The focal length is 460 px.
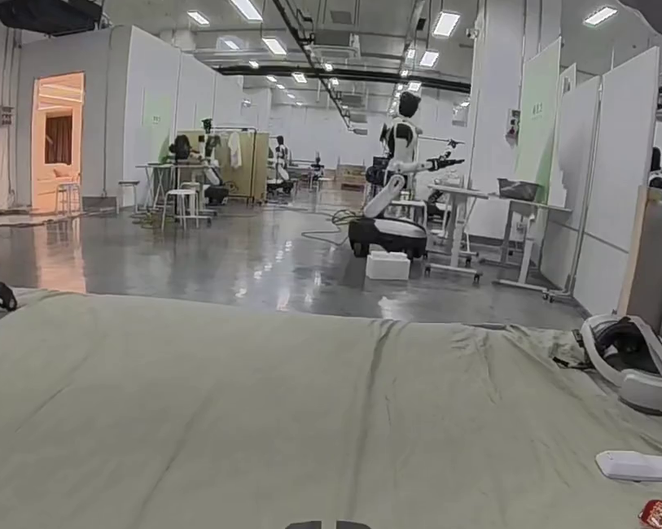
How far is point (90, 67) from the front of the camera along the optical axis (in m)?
6.402

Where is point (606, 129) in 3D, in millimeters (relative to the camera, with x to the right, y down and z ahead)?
(1906, -1008, 2835)

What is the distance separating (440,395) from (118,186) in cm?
694.1

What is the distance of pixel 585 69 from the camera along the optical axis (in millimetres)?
5991

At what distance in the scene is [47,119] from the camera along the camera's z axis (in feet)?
21.557

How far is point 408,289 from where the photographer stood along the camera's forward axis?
3396mm

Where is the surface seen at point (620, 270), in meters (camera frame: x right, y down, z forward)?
(1.718, -0.019, 2.423)

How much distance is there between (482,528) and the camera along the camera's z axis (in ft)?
1.275

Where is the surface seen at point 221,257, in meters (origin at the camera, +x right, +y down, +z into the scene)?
(-0.995, -0.076, 4.145)

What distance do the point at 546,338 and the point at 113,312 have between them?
944 mm

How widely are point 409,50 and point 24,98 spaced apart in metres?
6.320

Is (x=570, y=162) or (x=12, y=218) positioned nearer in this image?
(x=570, y=162)

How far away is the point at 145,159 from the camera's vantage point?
6.875 meters

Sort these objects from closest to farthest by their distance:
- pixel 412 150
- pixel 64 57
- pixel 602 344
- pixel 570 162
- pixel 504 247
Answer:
1. pixel 602 344
2. pixel 570 162
3. pixel 412 150
4. pixel 504 247
5. pixel 64 57

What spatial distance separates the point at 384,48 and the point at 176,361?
7745 millimetres

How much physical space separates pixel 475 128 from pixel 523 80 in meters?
1.371

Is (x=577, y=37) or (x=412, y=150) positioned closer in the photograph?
(x=412, y=150)

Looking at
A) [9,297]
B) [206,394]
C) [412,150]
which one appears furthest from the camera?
[412,150]

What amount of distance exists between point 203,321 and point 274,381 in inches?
11.70

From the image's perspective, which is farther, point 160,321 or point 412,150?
point 412,150

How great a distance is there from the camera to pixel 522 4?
5.286 m

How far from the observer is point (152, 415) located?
544 mm

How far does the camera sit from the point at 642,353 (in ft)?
2.448
